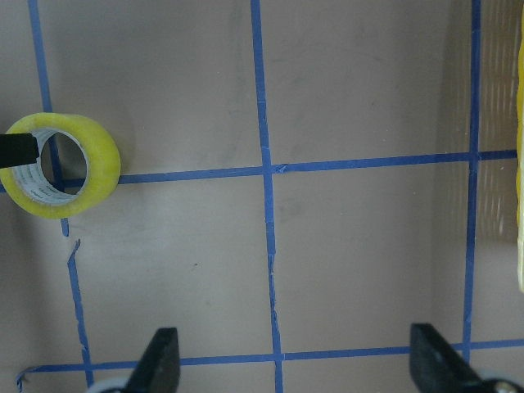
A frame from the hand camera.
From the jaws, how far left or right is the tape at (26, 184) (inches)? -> Approximately 10.6 in left.
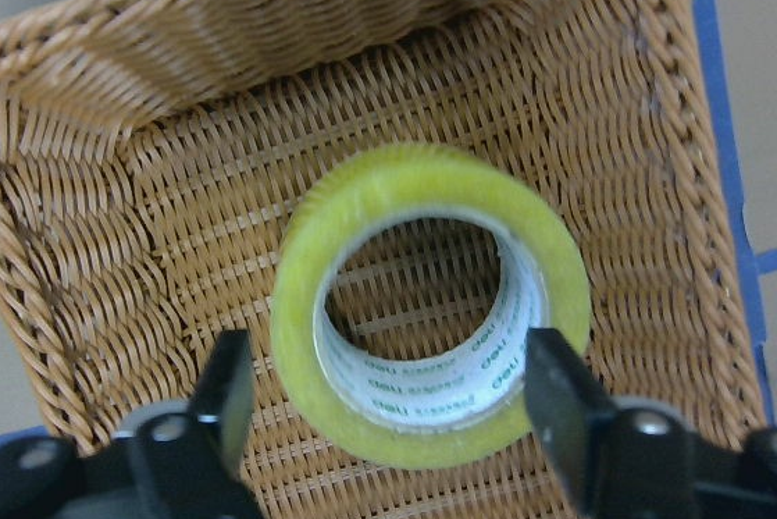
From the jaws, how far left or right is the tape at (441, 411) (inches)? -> Approximately 0.9 in right.
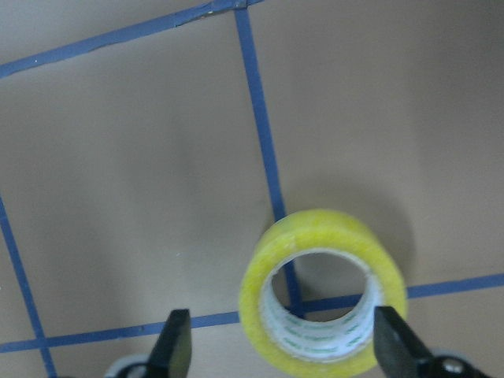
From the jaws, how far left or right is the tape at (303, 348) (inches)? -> Approximately 0.9 in right.
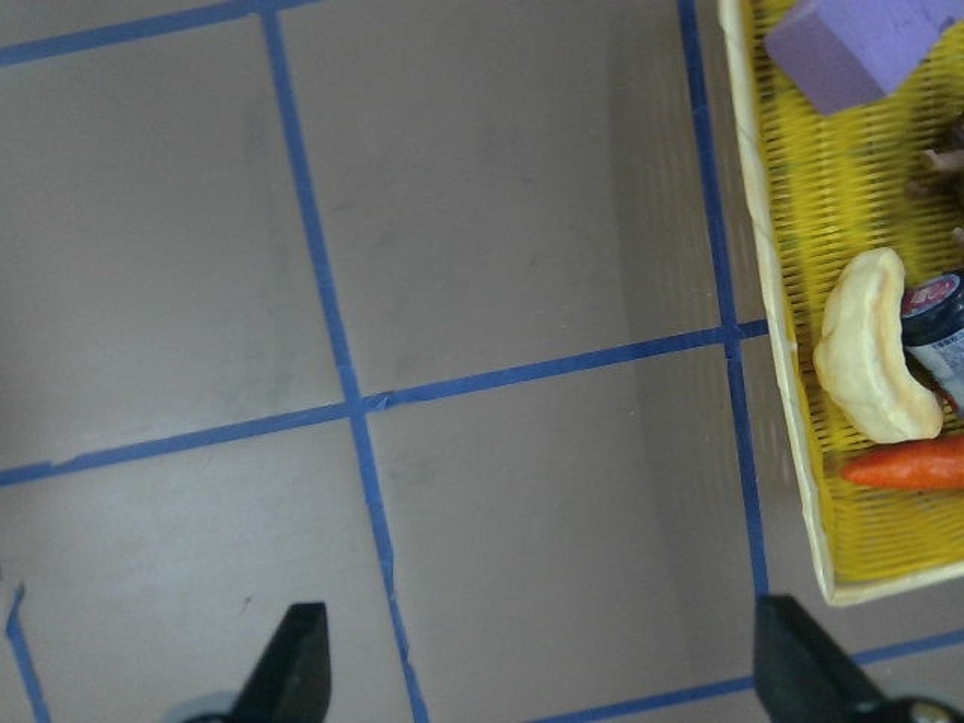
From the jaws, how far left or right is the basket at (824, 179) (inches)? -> Approximately 7.4 in right.
